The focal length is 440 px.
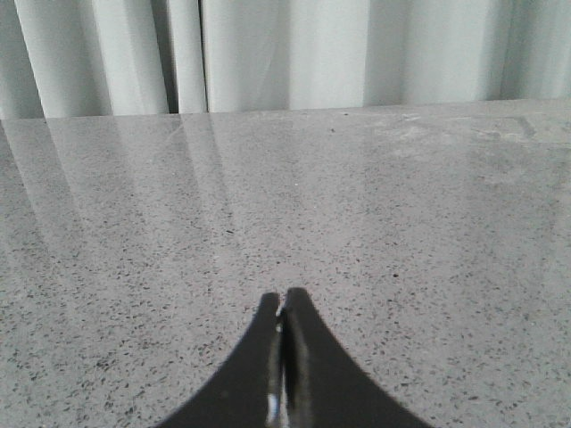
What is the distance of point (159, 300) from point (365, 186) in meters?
0.209

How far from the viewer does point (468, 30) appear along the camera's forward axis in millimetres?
594

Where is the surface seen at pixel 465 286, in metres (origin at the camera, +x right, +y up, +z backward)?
(0.106, -0.048, -0.257)

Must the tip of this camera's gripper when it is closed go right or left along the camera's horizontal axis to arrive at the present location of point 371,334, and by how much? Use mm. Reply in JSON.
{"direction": "right", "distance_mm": 43}

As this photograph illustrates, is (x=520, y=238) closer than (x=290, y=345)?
No

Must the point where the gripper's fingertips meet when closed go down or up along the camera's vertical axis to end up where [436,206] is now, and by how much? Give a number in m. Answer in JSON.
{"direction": "up", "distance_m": 0.030}

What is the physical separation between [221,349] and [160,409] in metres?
0.041

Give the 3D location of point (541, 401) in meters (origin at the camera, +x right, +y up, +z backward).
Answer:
(0.108, -0.083, -0.185)

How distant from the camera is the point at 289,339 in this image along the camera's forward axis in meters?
0.090

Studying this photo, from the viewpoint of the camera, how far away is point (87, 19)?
632mm

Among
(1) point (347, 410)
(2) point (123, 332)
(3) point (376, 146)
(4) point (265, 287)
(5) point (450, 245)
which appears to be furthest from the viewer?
(3) point (376, 146)

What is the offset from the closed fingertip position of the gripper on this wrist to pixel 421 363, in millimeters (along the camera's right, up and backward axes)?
(62, -43, -91)

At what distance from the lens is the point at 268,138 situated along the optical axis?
53.5 cm

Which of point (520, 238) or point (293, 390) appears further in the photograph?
point (520, 238)

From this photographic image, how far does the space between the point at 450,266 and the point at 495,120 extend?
34.5cm

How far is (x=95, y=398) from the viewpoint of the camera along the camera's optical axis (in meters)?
0.200

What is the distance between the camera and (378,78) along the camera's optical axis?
630mm

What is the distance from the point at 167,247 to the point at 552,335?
239 mm

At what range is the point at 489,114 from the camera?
1.880ft

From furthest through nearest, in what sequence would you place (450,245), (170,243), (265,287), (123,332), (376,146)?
(376,146) → (170,243) → (450,245) → (265,287) → (123,332)

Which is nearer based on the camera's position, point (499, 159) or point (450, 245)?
point (450, 245)

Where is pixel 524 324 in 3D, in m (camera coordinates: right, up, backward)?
(0.124, -0.062, -0.227)

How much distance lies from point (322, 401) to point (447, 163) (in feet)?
1.318

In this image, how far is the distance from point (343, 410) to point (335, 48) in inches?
23.68

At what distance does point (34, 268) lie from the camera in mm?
299

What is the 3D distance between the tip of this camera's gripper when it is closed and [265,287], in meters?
0.151

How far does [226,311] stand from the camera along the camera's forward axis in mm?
248
